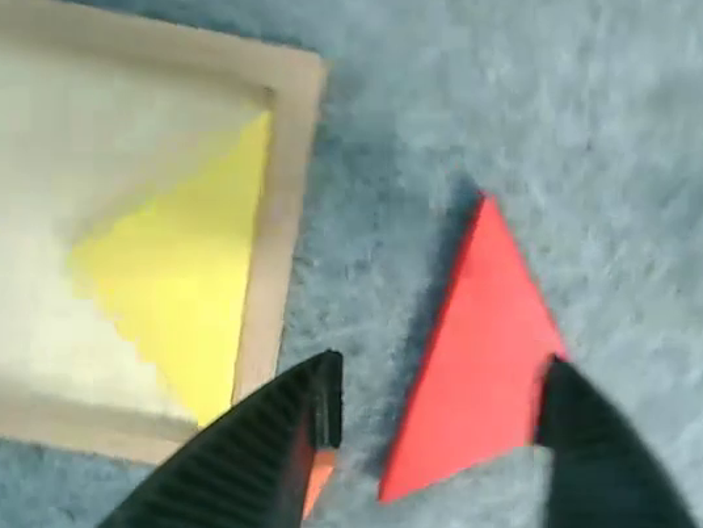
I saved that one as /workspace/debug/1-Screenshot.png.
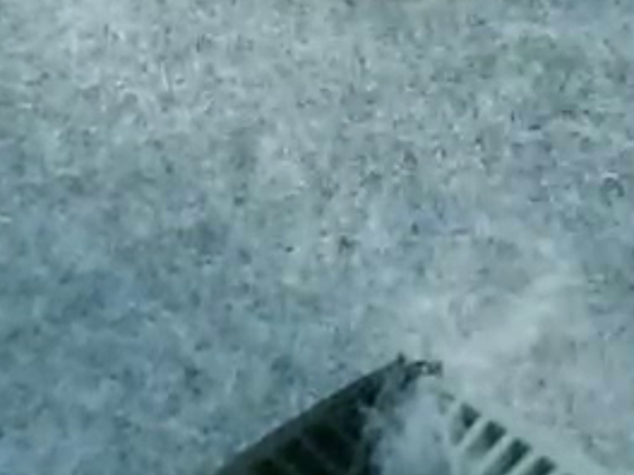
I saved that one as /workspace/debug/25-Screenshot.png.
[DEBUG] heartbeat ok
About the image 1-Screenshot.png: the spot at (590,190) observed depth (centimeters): 15.3
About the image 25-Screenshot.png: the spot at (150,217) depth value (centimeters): 14.3
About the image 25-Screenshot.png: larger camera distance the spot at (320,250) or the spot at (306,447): spot at (320,250)
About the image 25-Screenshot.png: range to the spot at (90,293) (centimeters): 14.2
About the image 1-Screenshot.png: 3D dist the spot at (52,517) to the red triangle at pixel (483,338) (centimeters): 14.9
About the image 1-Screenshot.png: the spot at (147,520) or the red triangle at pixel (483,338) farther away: red triangle at pixel (483,338)
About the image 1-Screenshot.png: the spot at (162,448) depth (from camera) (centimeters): 17.4
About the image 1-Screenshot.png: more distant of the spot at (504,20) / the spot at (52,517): spot at (52,517)
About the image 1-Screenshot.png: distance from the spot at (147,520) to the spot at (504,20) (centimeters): 13.2
